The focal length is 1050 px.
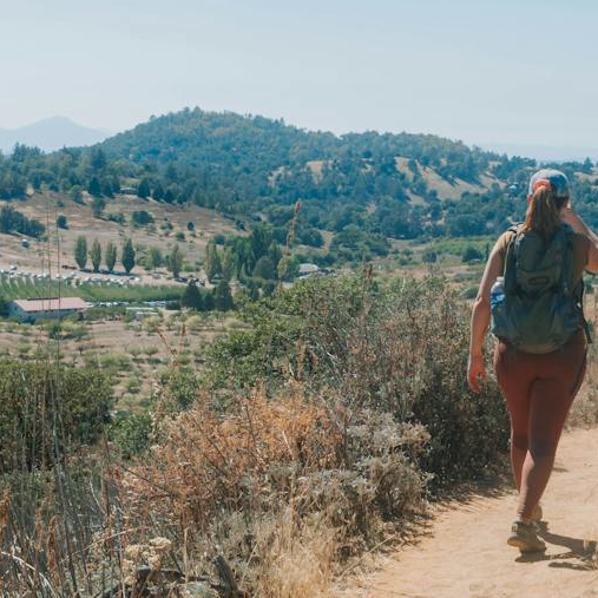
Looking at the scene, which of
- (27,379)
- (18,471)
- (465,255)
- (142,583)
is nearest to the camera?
(142,583)

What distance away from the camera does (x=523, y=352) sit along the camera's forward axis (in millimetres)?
4745

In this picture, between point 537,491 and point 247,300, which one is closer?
point 537,491

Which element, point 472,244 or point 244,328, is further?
point 472,244

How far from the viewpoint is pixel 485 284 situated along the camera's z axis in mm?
4899

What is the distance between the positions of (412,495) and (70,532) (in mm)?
1895

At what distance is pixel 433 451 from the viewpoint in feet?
19.6

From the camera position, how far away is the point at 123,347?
61497mm

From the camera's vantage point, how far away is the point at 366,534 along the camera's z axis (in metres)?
4.95

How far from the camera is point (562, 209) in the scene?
4.72 m

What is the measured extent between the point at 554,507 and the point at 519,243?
1.58m

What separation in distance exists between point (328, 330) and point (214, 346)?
3918 millimetres

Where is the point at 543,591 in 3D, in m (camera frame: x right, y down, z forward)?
(0.95, 1.15, 4.15)

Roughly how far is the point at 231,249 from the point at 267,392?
21999 mm

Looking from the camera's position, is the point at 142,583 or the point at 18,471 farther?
the point at 18,471

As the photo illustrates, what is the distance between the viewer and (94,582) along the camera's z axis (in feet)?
13.1

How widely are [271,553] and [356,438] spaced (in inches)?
51.8

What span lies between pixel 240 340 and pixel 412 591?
6.24 m

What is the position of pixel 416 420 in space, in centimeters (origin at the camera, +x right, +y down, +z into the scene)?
(67, 70, 605)

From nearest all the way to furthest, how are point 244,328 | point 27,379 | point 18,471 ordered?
point 18,471
point 27,379
point 244,328

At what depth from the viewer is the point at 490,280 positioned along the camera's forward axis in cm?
487

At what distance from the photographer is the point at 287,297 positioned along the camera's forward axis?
989cm

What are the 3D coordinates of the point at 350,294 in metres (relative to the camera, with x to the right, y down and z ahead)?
(0.40, -0.03, 8.16)
